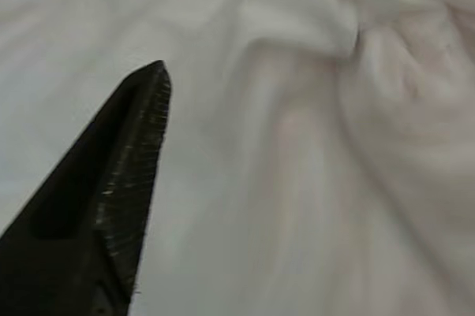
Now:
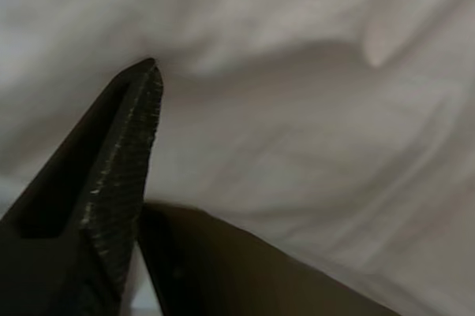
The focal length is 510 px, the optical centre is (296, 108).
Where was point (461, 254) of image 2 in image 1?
out of view
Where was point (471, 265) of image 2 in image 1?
out of view
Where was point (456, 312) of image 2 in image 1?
out of view
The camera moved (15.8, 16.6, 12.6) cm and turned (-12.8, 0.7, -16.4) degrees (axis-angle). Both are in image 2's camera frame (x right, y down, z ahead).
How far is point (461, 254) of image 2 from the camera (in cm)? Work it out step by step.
Match in image 1: out of view, so can't triangulate
Estimated depth ≈ 21.1 cm
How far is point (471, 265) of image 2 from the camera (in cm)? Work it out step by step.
Match in image 1: out of view, so can't triangulate
Estimated depth ≈ 21.0 cm
